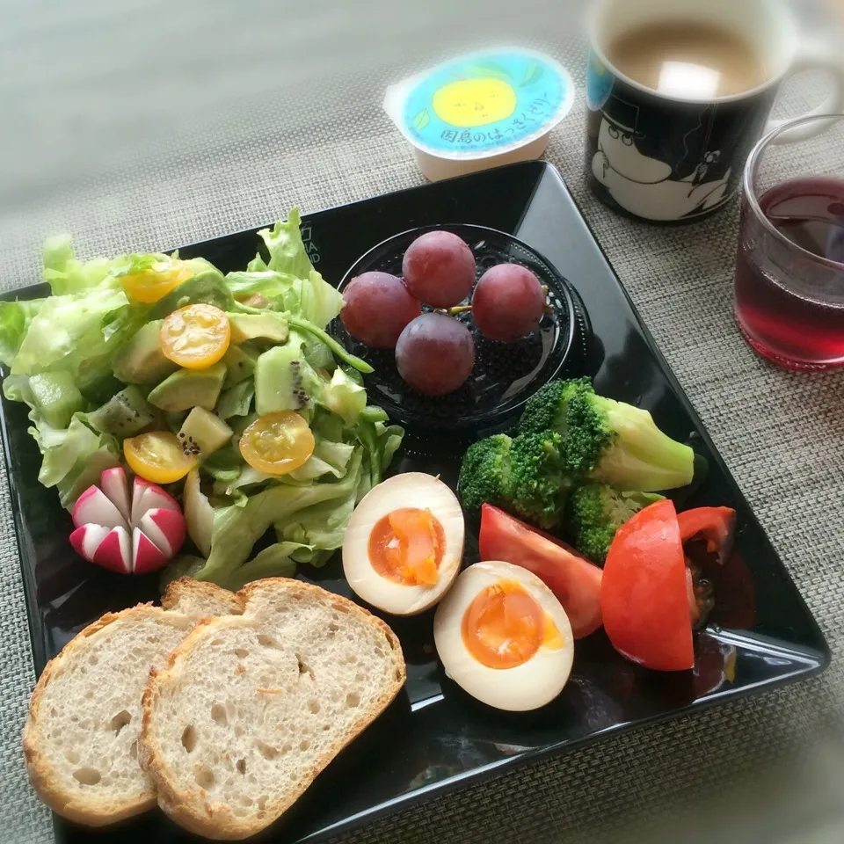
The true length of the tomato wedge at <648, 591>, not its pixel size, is 5.6 cm.
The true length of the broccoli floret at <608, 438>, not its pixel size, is 7.0 cm.
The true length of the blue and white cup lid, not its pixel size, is 9.1 cm.
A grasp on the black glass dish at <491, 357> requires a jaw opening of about 9.3 cm.
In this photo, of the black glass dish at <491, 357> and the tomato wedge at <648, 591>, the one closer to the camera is the tomato wedge.
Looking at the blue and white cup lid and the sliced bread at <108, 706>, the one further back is the blue and white cup lid.
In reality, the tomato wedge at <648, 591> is 3.0 cm wide.
